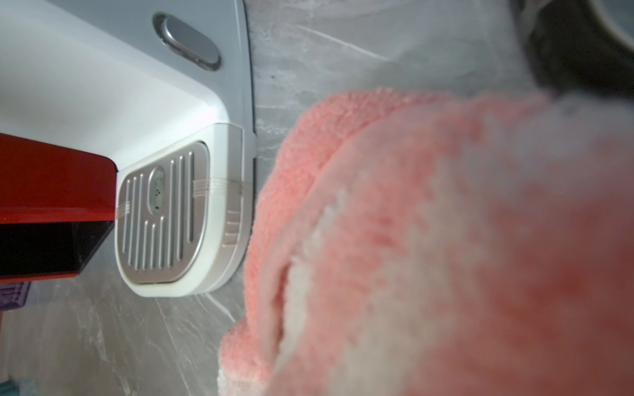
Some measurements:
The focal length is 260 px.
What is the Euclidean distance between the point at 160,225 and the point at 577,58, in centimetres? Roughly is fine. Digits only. 20
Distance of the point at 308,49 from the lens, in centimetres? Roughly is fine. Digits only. 14
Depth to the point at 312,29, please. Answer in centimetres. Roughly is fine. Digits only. 14
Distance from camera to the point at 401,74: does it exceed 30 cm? Nope.
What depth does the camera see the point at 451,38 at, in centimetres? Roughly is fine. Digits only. 10
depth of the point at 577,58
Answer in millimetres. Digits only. 67
